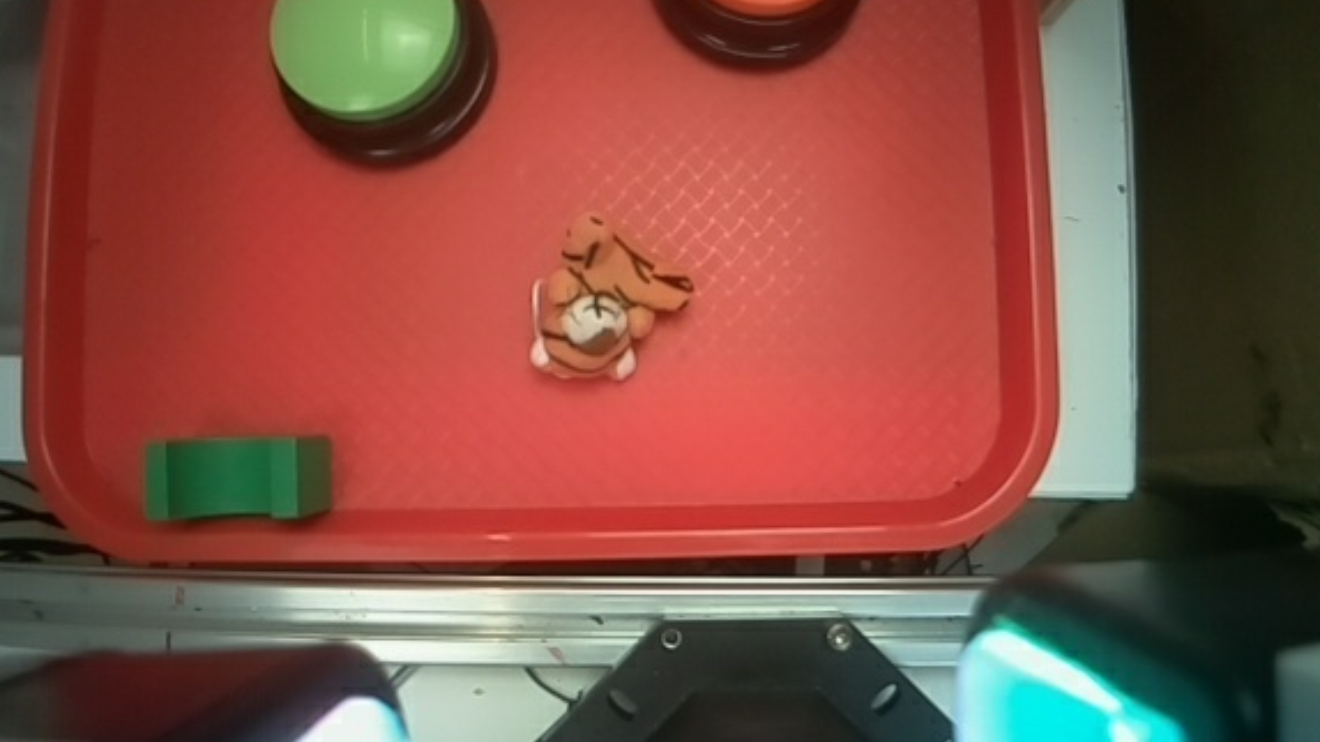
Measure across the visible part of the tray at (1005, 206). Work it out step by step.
True span ≈ 40.5 cm
Edge pixels: (33, 211), (1049, 211)
Apparent span = 1049 − 33 = 1016 px
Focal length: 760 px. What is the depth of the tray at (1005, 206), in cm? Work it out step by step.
Depth = focal length × true span / apparent span = 760 × 40.5 / 1016 = 30.3 cm
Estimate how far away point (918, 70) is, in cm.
30.5
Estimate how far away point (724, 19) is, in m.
0.285
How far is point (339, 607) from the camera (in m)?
0.284
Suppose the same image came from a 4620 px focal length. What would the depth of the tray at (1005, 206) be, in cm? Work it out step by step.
Depth = focal length × true span / apparent span = 4620 × 40.5 / 1016 = 184.2 cm
